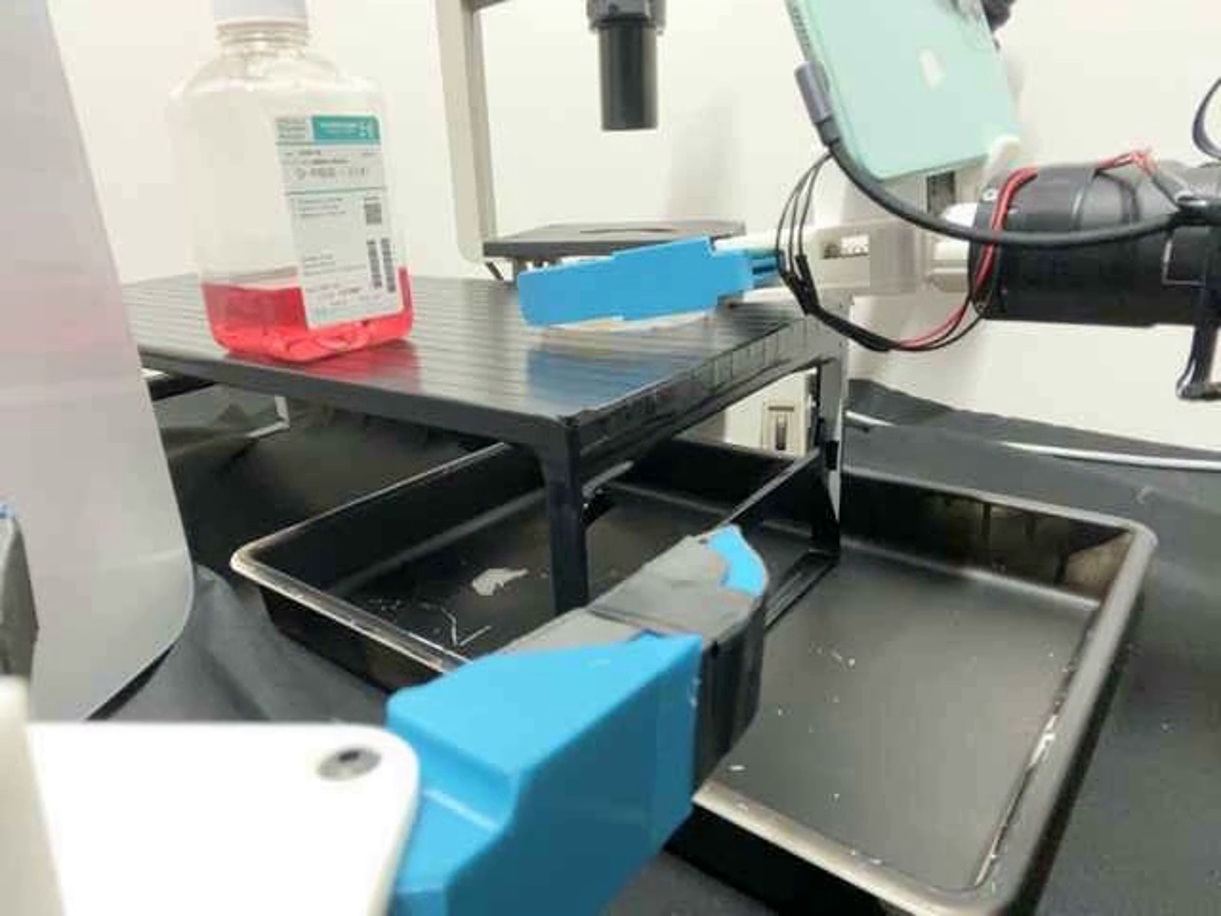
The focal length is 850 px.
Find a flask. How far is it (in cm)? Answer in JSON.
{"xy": [294, 189], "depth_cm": 35.6}
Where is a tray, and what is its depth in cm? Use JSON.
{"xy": [952, 666], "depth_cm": 38.5}
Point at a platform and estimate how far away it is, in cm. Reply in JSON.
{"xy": [460, 353], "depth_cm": 37.0}
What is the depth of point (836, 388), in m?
0.463
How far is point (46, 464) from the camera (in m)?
0.346
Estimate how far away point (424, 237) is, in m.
1.046
